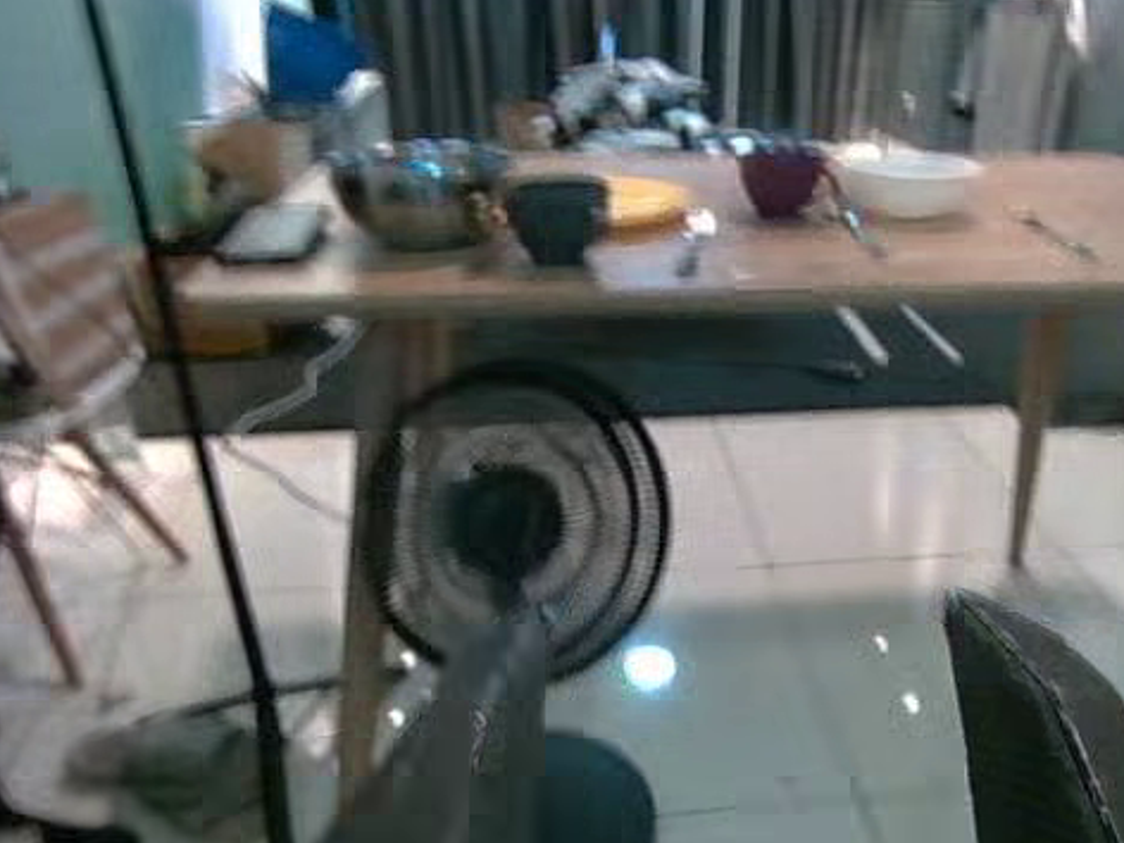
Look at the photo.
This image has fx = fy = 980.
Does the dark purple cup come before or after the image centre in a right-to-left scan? Before
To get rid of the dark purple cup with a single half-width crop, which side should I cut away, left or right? Right
